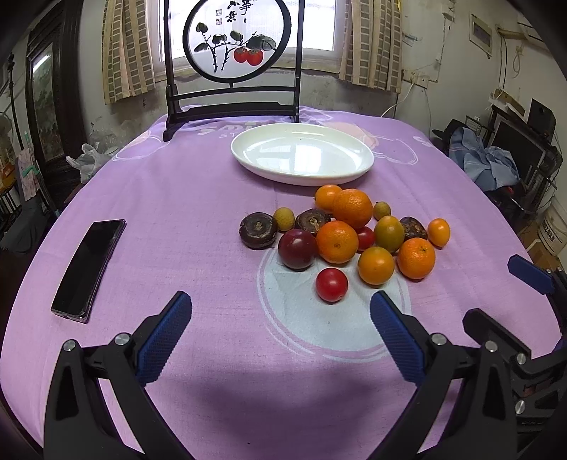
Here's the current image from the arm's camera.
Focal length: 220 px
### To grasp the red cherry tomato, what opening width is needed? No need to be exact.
3 cm

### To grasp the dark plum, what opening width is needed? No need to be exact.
4 cm

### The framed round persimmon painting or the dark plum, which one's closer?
the dark plum

